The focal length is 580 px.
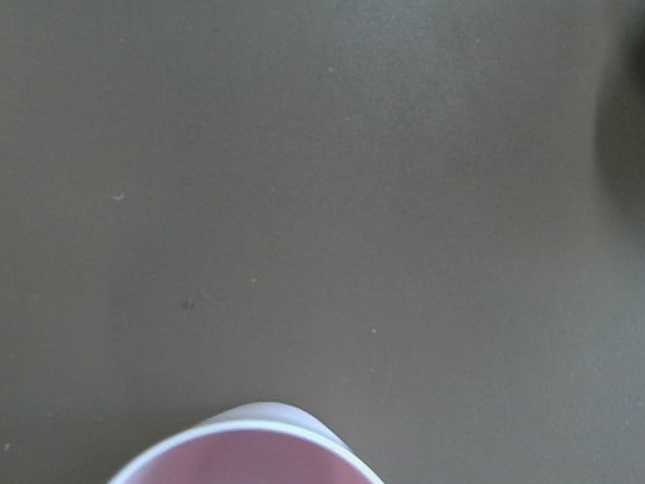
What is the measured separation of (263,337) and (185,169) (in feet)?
0.233

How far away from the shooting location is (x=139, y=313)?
8.52 inches

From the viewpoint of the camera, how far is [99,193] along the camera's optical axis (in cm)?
22.1

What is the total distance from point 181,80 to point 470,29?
118mm

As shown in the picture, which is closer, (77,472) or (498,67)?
(77,472)

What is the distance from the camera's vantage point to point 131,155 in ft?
0.734

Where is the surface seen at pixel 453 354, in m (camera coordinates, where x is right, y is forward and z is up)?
(0.050, 0.218, -0.043)

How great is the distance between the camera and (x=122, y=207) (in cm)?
22.1

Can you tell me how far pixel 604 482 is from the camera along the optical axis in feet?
0.702

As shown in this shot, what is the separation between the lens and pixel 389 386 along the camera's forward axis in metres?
0.216

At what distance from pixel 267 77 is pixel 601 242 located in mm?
148

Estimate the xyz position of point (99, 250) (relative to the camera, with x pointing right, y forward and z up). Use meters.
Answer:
(-0.083, 0.219, -0.003)

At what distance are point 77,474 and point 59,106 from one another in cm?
13.7

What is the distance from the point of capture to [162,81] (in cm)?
22.8

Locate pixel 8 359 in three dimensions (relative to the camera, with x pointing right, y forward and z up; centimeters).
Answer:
(-11.4, 21.3, -4.3)

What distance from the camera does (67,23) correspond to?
229mm

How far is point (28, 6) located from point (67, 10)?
0.015 meters

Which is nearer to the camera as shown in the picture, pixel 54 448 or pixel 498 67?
pixel 54 448

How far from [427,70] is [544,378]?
0.426ft

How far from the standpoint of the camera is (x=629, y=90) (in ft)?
0.767

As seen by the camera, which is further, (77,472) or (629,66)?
(629,66)
